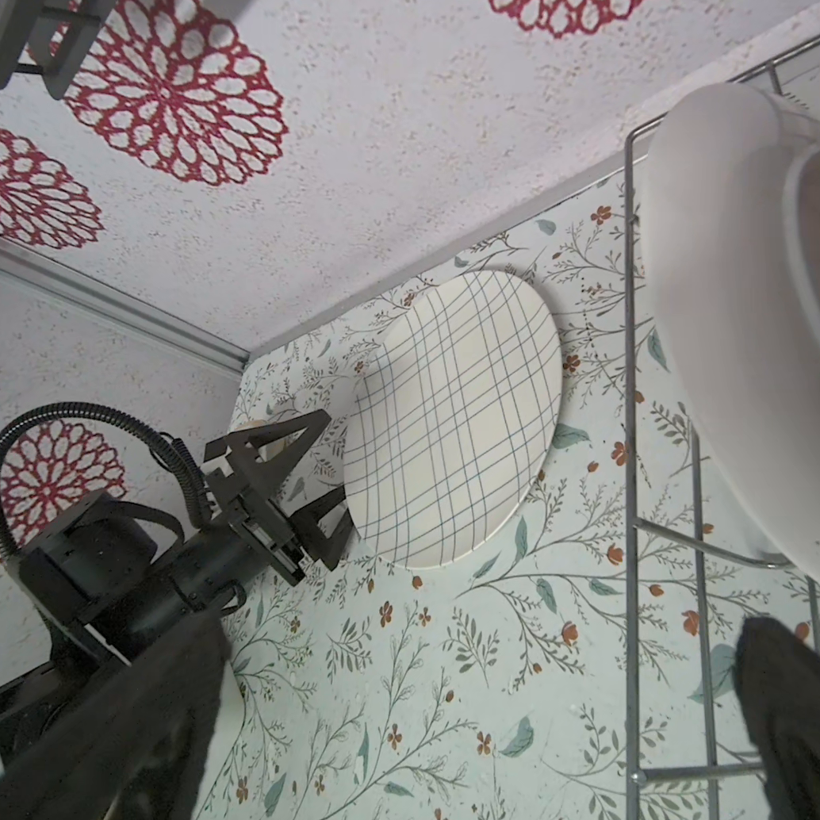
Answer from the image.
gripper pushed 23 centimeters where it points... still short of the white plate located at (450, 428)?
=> Yep
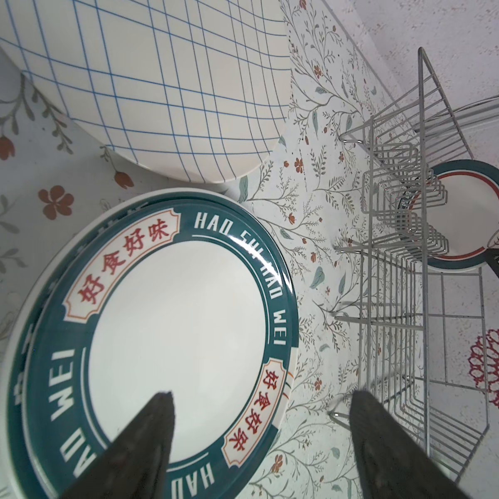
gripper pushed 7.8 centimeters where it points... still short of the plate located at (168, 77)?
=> Yep
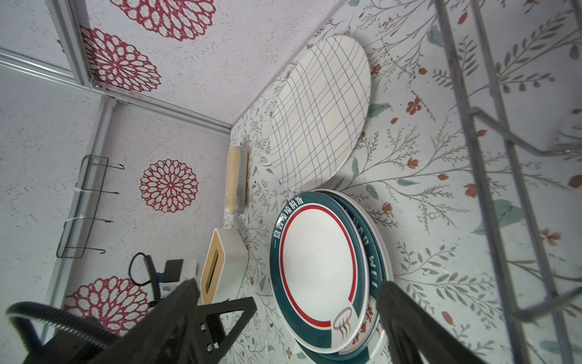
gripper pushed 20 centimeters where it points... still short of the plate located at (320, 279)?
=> Nope
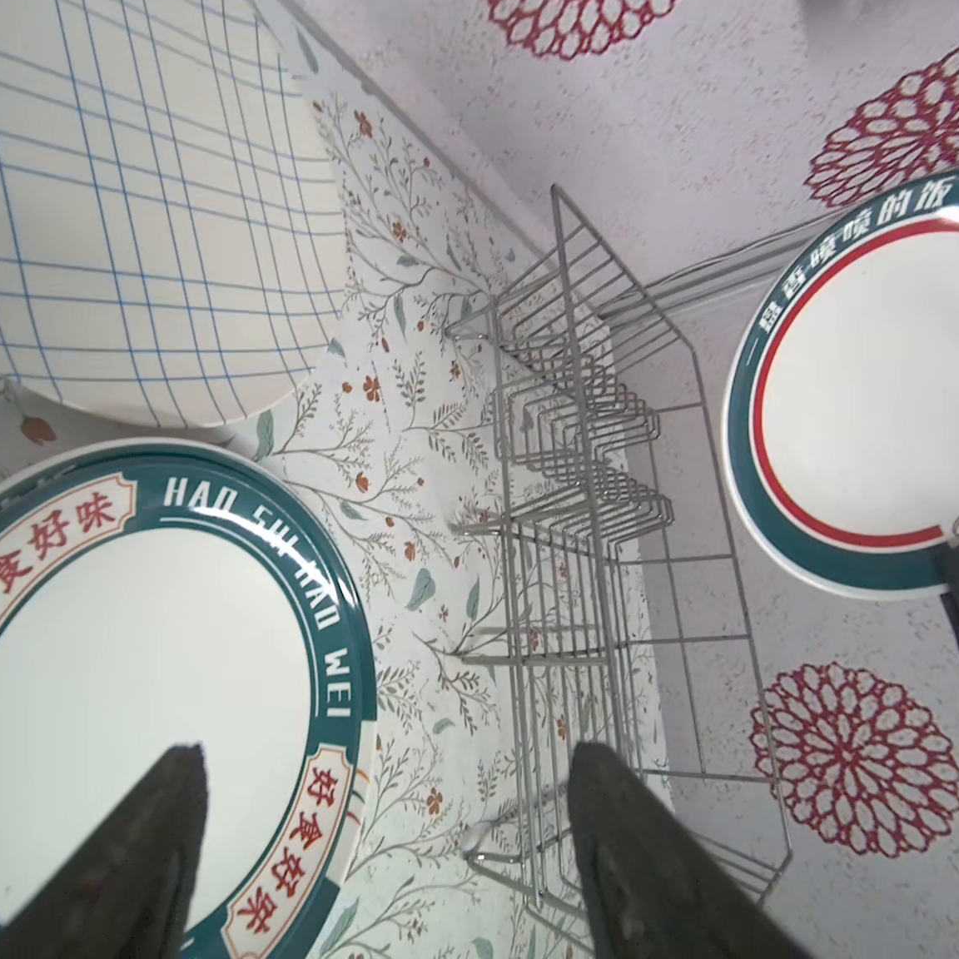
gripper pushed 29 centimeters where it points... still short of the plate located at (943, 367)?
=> Nope
